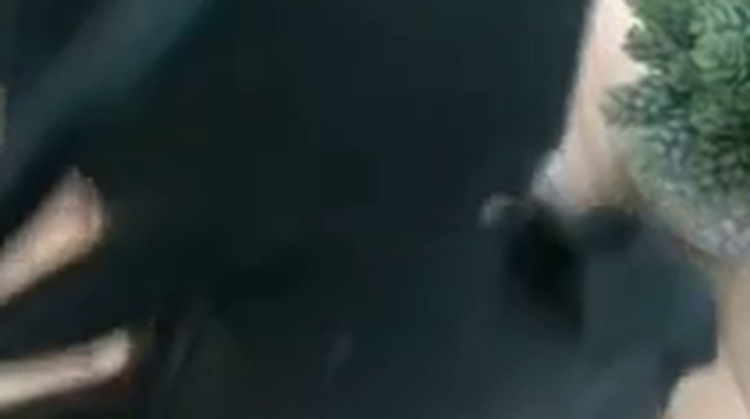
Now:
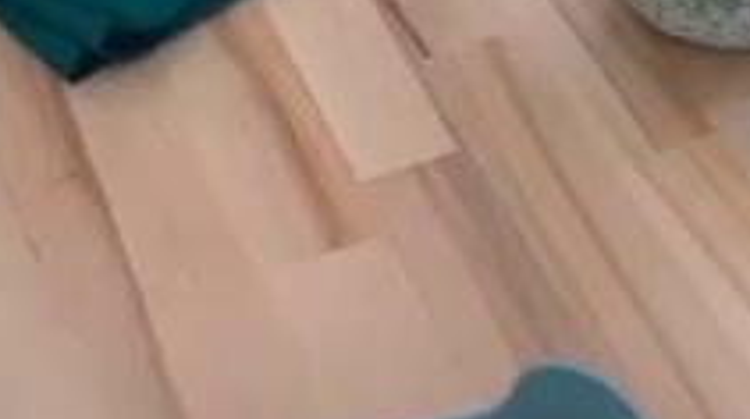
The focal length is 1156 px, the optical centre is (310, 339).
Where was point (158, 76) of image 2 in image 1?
hidden
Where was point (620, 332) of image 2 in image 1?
out of view
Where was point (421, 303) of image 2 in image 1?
hidden
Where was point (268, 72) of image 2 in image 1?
hidden
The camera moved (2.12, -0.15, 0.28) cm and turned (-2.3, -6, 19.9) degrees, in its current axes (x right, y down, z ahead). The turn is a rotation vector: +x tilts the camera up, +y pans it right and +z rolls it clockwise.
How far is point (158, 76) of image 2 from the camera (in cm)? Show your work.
Match in image 1: hidden, so can't triangulate
Estimated depth ≈ 47.6 cm
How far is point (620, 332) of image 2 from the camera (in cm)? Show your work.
Match in image 1: out of view, so can't triangulate
Estimated depth ≈ 40.0 cm
